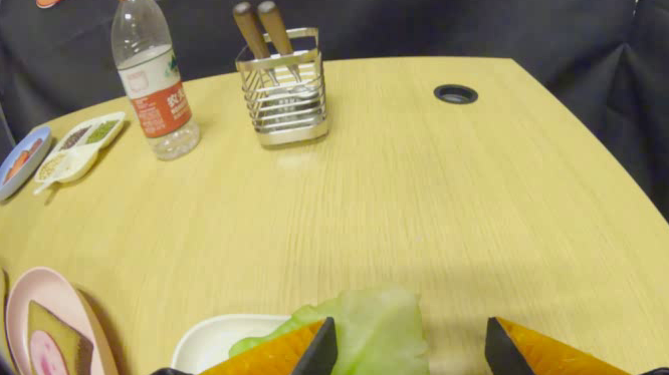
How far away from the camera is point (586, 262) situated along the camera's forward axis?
0.604 ft

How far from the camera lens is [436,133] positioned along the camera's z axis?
13.33 inches

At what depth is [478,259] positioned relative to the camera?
8.15 inches

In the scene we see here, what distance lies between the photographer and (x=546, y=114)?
349mm

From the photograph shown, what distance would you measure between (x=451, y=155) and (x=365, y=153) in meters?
0.087

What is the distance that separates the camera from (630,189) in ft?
0.756

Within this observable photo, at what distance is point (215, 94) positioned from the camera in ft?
1.646

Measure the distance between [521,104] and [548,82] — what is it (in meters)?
0.355

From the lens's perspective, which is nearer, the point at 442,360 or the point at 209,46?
the point at 442,360

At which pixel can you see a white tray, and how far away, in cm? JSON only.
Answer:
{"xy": [213, 338], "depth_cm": 17.5}

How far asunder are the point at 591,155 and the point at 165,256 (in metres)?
0.445

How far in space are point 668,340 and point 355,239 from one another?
10.35 inches

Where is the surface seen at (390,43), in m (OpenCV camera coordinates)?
(0.098, -0.341, 0.600)

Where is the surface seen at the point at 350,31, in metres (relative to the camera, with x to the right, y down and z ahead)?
(0.011, -0.359, 0.584)

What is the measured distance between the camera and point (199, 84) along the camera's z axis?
1.845 ft

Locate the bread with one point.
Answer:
(57,358)

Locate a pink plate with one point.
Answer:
(37, 292)

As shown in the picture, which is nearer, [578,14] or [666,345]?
[666,345]

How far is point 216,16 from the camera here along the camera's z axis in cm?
54.6

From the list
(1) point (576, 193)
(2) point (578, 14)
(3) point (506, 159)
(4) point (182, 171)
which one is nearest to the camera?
(1) point (576, 193)
